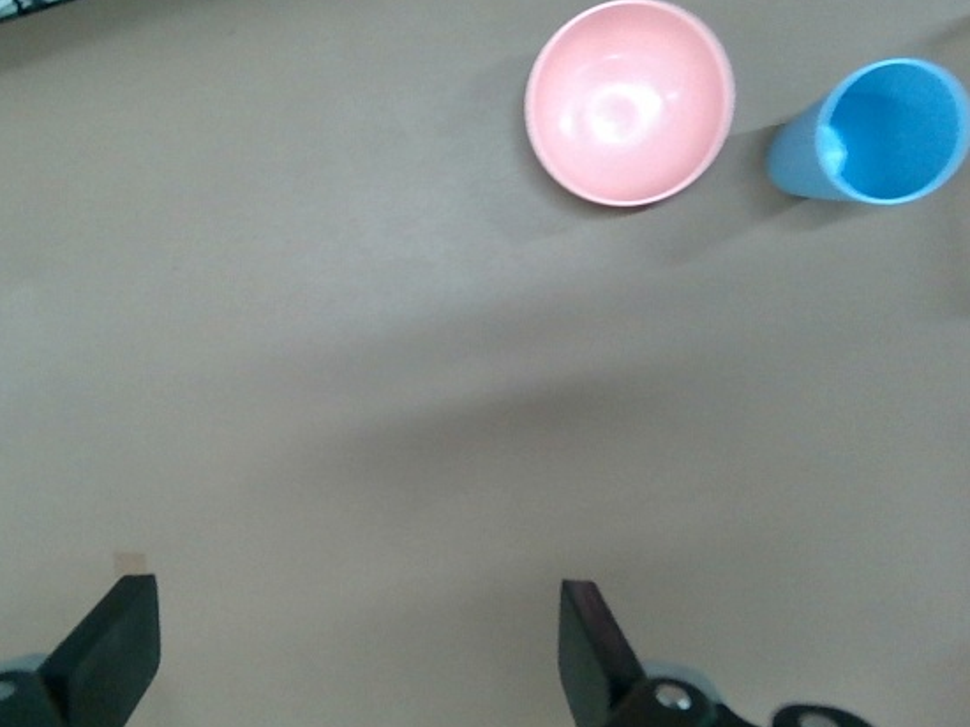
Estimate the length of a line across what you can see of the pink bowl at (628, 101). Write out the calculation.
Real size ≈ 13.8 cm
Edge pixels: (524, 103), (734, 103)
Size in pixels = 734 - 524 = 210 px
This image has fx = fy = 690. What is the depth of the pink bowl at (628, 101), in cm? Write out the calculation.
Depth = focal length * real size / size in pixels = 690 * 13.8 / 210 = 45.3 cm
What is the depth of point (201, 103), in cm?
53.2
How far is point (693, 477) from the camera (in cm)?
53.6
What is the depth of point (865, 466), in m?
0.524
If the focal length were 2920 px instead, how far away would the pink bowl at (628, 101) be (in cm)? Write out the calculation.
Depth = focal length * real size / size in pixels = 2920 * 13.8 / 210 = 191.9 cm
